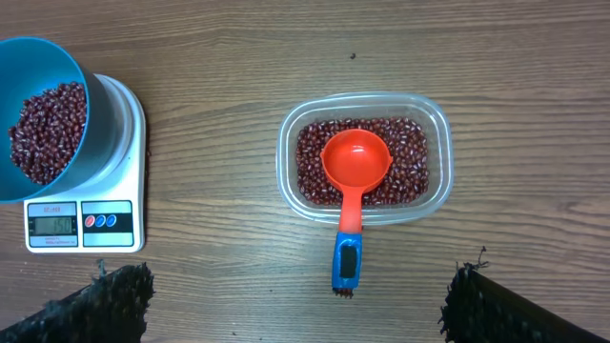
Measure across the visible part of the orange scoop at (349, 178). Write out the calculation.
Actual size ≈ 5.4 cm
Edges: (324, 168), (373, 189)
Apparent size = √((373 − 324)² + (189 − 168)²) = 53 px
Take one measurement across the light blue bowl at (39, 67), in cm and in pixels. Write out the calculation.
Actual size ≈ 14.8 cm
Edges: (59, 47), (59, 191)
Apparent size = 191 − 47 = 144 px
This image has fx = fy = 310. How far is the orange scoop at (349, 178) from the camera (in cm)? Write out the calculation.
Depth = focal length × actual size / apparent size = 310 × 5.4 / 53 = 31.6 cm
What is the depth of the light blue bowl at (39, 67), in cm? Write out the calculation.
Depth = focal length × actual size / apparent size = 310 × 14.8 / 144 = 31.9 cm
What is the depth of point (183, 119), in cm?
39.1
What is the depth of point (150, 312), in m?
0.367
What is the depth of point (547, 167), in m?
0.330
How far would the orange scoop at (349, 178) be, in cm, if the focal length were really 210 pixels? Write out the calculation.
Depth = focal length × actual size / apparent size = 210 × 5.4 / 53 = 21.4 cm
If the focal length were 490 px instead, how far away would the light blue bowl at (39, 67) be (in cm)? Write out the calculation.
Depth = focal length × actual size / apparent size = 490 × 14.8 / 144 = 50.4 cm
